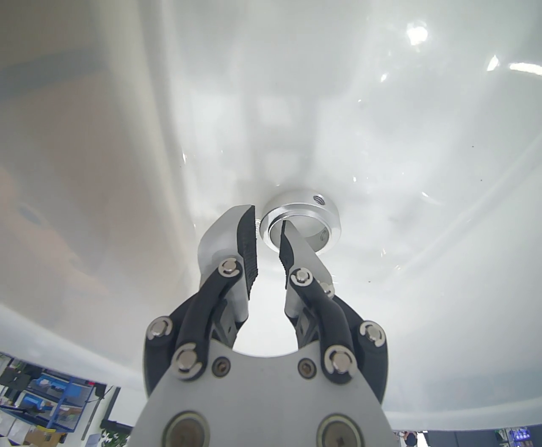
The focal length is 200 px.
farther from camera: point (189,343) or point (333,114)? point (333,114)
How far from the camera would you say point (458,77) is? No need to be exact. 71 mm
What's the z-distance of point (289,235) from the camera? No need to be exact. 116 mm
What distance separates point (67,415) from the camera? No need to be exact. 3131 mm
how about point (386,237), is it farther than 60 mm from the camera yes
